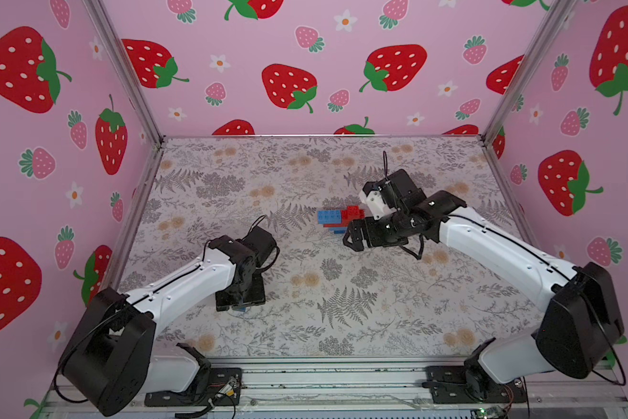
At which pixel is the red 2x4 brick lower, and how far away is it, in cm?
(354, 213), 92.4 cm
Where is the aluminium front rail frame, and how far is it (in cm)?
(437, 395), 73.9 cm
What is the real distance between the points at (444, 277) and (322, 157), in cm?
52.1
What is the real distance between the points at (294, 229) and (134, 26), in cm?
71.8
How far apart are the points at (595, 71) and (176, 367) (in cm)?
107.8
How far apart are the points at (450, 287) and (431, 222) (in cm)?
41.7
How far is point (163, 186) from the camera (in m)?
1.10
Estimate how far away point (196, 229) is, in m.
1.01
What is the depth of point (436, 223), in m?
0.58
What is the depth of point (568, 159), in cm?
89.2
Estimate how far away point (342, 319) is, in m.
0.85
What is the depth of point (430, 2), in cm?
91.6
